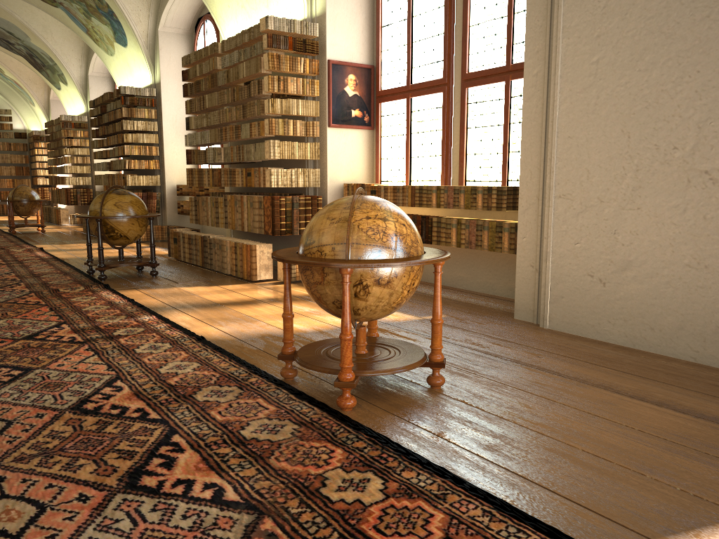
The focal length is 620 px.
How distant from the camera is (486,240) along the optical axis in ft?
24.4

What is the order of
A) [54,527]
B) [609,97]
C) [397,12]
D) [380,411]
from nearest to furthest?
[54,527], [380,411], [609,97], [397,12]

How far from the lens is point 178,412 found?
13.1 ft

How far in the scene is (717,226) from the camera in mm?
4921

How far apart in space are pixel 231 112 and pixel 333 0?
2371 mm

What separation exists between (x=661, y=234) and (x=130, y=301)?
595 centimetres

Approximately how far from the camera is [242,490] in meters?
2.97

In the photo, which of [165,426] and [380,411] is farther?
[380,411]

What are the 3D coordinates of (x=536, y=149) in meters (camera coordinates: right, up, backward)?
(1.82, 1.36, -6.40)

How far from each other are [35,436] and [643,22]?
5.53 metres

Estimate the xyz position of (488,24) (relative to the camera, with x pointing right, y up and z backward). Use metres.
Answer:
(1.64, 3.28, -7.93)

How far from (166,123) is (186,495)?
14.5m

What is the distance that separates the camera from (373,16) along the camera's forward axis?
982cm

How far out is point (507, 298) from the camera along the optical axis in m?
8.03

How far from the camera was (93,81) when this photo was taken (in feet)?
72.2

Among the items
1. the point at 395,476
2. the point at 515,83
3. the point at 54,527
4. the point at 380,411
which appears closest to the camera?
the point at 54,527

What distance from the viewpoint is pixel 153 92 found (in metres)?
15.6

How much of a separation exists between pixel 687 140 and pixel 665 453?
2819 mm

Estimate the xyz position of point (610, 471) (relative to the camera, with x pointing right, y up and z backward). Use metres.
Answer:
(1.30, -0.98, -3.21)

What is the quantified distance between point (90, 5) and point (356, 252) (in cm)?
1534

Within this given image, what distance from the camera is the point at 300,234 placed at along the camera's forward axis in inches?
374

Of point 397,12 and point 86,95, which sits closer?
point 397,12
